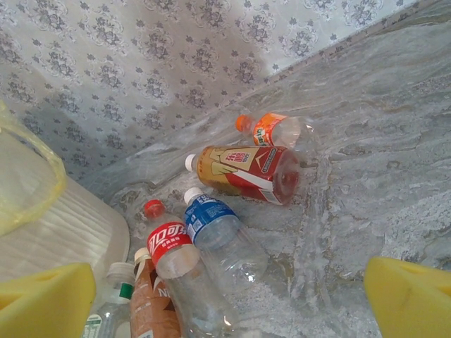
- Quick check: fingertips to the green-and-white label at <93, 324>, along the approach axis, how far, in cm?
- 15.4 centimetres.
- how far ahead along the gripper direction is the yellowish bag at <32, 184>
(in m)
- 0.225 metres.
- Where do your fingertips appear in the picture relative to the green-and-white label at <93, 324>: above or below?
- Above.
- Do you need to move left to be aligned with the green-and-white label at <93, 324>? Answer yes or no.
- Yes.
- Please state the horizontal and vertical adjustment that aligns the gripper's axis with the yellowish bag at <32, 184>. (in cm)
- 23.8 centimetres to the left, 8.7 centimetres down.
